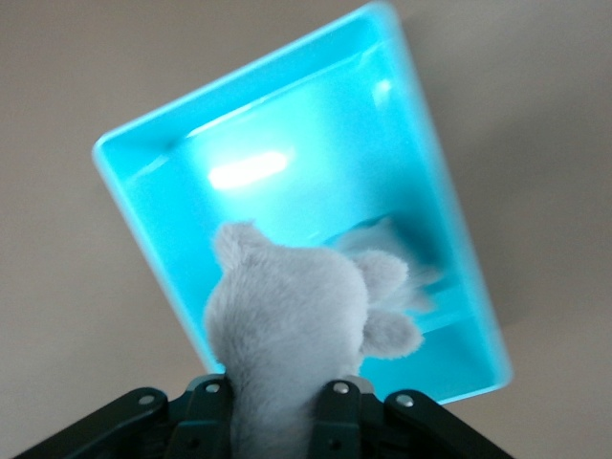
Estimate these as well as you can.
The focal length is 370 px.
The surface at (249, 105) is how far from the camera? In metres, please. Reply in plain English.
Around 0.368 metres.
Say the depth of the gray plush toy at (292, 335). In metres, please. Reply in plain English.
Its depth is about 0.119 metres.
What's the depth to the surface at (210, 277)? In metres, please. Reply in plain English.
0.381 metres, roughly.
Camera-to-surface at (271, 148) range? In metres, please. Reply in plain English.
The depth is 0.378 metres.
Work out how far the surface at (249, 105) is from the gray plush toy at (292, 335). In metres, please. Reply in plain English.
Close to 0.301 metres.
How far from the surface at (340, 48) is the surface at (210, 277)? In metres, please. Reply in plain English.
They're about 0.248 metres apart.
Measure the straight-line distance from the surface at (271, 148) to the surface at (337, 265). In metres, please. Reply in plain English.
Roughly 0.263 metres in a straight line.
